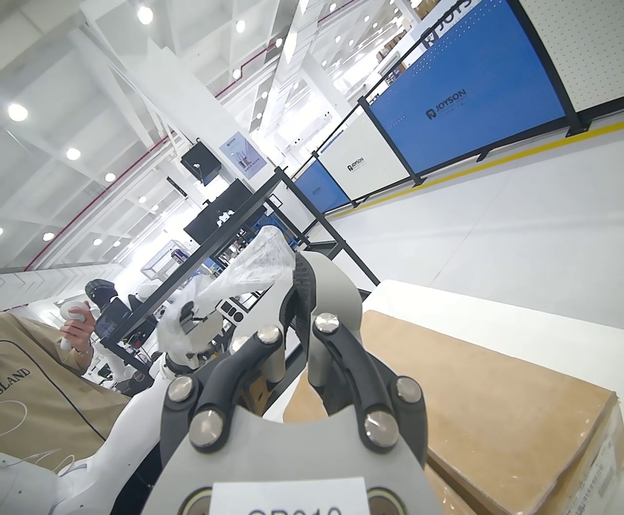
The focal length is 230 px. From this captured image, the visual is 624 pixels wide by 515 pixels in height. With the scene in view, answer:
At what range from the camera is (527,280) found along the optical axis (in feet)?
3.378

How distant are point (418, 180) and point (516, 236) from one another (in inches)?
66.20

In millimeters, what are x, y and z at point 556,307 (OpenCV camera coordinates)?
(995, 173, 870)

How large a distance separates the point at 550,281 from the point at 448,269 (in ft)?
1.634

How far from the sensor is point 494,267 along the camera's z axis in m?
1.204

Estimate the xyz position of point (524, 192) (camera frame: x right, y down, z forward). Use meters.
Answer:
(1.412, -0.449, 1.418)

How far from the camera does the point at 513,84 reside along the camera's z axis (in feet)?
4.869

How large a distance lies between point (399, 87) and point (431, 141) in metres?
0.602

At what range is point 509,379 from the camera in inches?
8.43

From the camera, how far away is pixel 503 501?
0.473ft

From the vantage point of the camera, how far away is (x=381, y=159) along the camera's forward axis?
2.820 meters

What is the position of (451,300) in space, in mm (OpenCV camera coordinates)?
(342, 89, 539)

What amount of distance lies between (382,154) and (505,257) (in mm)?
1991

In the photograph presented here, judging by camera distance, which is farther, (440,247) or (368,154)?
(368,154)

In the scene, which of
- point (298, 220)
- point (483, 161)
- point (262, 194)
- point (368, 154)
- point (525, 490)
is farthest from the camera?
point (298, 220)

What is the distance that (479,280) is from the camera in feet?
3.974

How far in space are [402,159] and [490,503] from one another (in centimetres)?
298.4

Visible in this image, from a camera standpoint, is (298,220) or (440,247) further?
(298,220)

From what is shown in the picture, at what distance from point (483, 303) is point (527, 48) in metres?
1.942

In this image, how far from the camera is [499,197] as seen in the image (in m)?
1.558

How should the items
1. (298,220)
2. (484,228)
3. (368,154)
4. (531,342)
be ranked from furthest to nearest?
1. (298,220)
2. (368,154)
3. (484,228)
4. (531,342)

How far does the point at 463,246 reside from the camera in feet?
4.836
